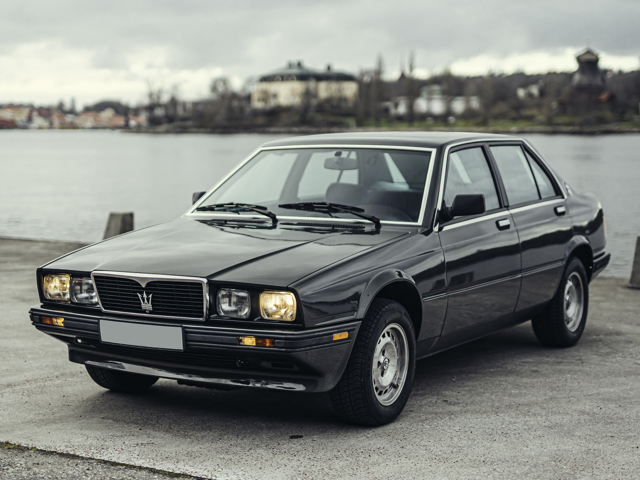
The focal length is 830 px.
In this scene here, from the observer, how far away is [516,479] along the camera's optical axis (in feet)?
12.3

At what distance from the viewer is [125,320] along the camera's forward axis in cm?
435

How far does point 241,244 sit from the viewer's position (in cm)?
466

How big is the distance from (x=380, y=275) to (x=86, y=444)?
1735 millimetres

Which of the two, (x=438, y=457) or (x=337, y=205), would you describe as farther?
(x=337, y=205)

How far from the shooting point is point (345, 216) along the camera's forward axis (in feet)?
16.9

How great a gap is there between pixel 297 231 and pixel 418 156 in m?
1.05

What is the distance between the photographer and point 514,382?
5.60m

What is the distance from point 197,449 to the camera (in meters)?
4.13

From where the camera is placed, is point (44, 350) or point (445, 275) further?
point (44, 350)

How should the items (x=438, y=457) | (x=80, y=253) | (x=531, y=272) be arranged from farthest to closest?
1. (x=531, y=272)
2. (x=80, y=253)
3. (x=438, y=457)

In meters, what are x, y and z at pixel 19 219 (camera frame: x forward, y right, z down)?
(28.58, -10.37, -0.70)

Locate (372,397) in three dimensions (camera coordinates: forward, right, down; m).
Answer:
(4.41, 0.28, 0.84)

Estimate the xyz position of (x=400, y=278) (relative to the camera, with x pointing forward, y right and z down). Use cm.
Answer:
(453, 44, 21)

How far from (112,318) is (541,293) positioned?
3368mm

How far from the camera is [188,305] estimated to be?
13.8ft

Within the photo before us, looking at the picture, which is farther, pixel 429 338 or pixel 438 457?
pixel 429 338

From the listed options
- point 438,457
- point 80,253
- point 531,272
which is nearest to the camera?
point 438,457

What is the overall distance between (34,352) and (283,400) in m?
2.33

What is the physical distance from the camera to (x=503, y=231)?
5736mm

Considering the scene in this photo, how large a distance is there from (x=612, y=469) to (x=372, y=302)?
56.3 inches

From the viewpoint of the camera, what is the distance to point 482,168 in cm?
590

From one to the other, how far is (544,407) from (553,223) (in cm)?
192
